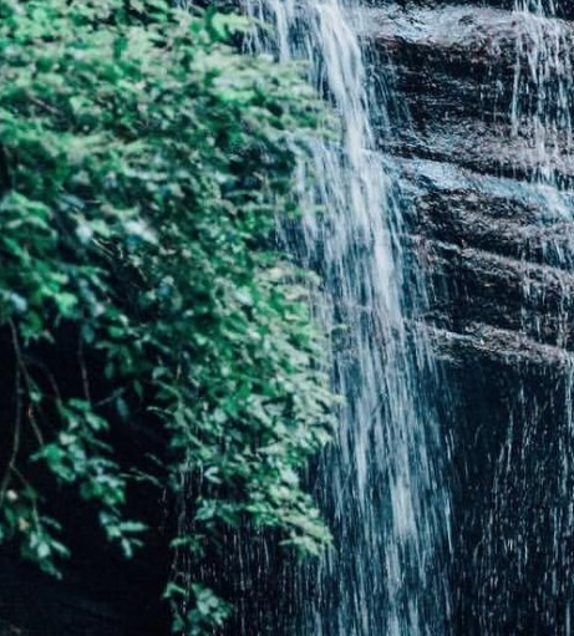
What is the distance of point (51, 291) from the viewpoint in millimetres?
5030

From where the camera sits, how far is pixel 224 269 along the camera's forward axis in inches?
224

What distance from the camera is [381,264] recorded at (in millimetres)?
8574

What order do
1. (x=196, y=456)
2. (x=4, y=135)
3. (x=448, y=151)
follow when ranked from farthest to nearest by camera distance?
(x=448, y=151) > (x=196, y=456) > (x=4, y=135)

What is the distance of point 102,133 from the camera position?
17.1ft

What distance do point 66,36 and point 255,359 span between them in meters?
1.47

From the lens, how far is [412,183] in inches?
340

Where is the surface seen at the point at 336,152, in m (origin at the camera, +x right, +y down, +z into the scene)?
(0.31, -1.00, 8.56)

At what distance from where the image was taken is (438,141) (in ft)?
28.7

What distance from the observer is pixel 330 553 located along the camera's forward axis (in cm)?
871

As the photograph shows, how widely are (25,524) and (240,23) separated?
215 cm

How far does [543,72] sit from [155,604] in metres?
4.36

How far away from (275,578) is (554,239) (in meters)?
2.95

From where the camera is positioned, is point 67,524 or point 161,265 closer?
point 161,265

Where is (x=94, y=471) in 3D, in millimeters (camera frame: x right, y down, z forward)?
(-801, 639, 5821)

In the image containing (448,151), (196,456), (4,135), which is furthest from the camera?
(448,151)

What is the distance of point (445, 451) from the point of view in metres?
9.02

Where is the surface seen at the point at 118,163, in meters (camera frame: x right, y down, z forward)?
(-0.60, -0.55, 5.13)

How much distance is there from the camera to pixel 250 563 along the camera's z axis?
9386mm

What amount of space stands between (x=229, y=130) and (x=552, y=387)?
12.5ft

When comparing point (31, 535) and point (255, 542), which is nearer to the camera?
point (31, 535)

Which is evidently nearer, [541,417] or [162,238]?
[162,238]

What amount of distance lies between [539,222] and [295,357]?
10.8ft
